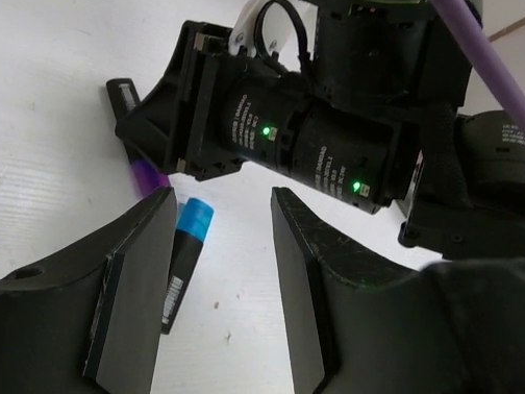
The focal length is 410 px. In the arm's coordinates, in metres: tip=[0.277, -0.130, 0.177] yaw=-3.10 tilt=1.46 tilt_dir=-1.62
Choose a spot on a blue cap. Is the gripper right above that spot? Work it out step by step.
Blue cap: at (195, 221)
Going straight down, the gripper lands at: (62, 279)
Error right in the picture ≈ 0.088 m
Error up in the picture ≈ 0.055 m
Picture right, in the arm's axes = (cos(yaw), sin(yaw)) = (cos(-3.10), sin(-3.10)) = (-0.999, -0.042)
Picture up, in the arm's axes = (-sin(yaw), cos(yaw)) = (0.042, -0.999)
Move = error right × picture right + error up × picture up = 0.088 × (-0.999, -0.042) + 0.055 × (0.042, -0.999) = (-0.086, -0.059) m
Goal = tip + move = (0.277, -0.130) + (-0.086, -0.059) = (0.191, -0.189) m
Length of the move = √((-0.086)² + (-0.059)²) = 0.104 m
Lined up (within 0.02 m)? 0.104 ≥ 0.02, so no
